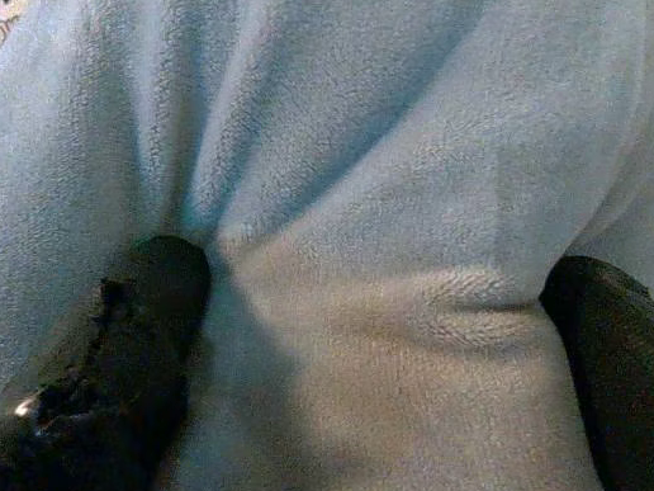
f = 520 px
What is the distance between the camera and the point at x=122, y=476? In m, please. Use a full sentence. Measured from the camera, the point at x=122, y=476 is 0.065 m away.
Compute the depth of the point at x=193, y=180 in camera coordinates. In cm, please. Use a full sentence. Along the camera's viewing axis, the point at x=193, y=180 is 9.4 cm out.
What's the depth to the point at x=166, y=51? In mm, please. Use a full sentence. The camera sees the point at x=166, y=51 at a depth of 87 mm.
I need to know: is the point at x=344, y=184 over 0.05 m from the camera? Yep
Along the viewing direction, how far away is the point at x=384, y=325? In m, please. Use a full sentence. Relative to the camera, the point at x=384, y=325 sits at a depth of 0.080 m.
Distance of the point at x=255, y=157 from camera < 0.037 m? Nope
